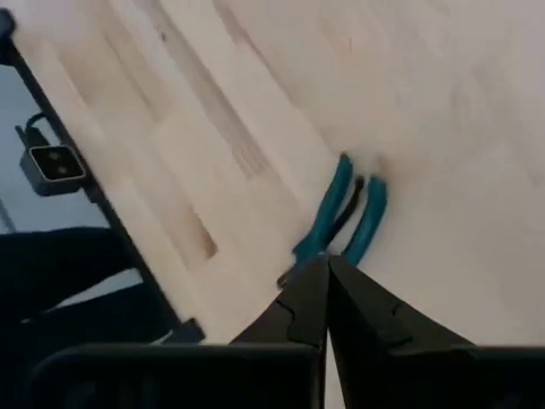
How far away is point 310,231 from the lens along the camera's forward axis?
0.29 m

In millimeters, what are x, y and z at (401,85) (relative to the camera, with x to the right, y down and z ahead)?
(91, -83, 252)

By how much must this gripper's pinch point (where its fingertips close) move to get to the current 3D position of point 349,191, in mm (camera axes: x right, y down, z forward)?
(44, -29, 170)

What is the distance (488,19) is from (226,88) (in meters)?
0.20

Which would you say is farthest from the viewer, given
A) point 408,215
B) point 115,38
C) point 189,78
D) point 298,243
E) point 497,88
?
point 115,38

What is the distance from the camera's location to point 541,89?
0.21 m

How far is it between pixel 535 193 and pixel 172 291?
1.106 ft

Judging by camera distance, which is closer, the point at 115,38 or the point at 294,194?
the point at 294,194

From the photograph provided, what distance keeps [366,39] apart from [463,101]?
0.08 m

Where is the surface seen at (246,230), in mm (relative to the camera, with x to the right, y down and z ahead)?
(-23, 23, 334)

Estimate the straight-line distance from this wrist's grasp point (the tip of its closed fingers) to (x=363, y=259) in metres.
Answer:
0.19

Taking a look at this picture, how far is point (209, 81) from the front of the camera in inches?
12.95

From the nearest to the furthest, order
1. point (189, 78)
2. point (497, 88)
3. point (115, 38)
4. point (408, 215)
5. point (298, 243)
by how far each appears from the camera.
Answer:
point (497, 88)
point (408, 215)
point (298, 243)
point (189, 78)
point (115, 38)

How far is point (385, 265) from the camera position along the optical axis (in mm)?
276

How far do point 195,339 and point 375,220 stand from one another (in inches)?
9.16

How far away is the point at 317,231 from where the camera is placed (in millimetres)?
284

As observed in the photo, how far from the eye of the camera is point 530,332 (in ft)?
0.77

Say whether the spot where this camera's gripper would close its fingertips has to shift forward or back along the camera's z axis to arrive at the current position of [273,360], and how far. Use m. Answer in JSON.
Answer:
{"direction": "back", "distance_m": 0.075}

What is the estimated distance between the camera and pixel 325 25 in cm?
27.1

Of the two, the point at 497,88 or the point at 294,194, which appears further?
the point at 294,194

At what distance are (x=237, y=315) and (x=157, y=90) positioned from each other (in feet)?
0.76

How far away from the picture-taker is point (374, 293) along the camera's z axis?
7.6 cm

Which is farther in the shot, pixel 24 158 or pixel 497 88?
pixel 24 158

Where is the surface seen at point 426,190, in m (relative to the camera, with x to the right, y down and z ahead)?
(0.110, -0.010, 0.254)

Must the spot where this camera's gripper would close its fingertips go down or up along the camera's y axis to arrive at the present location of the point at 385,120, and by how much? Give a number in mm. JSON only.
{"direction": "up", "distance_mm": 79}

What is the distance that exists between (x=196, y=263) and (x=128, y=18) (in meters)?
0.25

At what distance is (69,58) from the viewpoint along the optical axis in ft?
1.36
